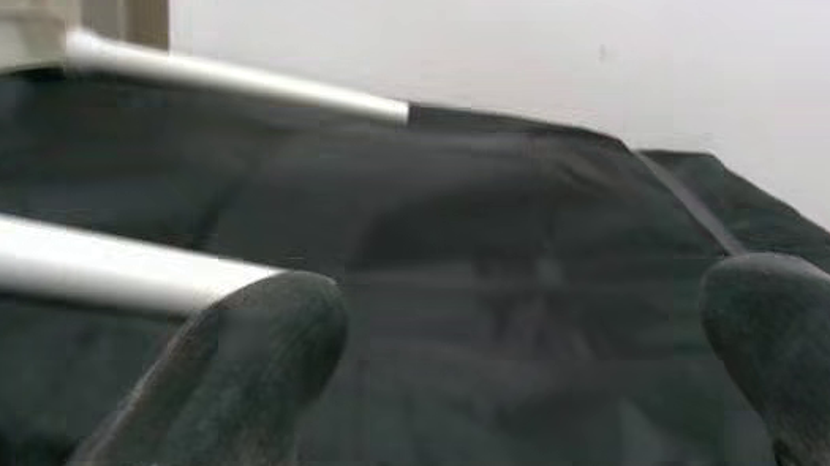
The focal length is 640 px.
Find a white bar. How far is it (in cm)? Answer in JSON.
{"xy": [86, 51], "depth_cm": 67.6}
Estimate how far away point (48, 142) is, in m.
0.440
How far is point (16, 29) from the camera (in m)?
0.600
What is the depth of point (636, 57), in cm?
78.8
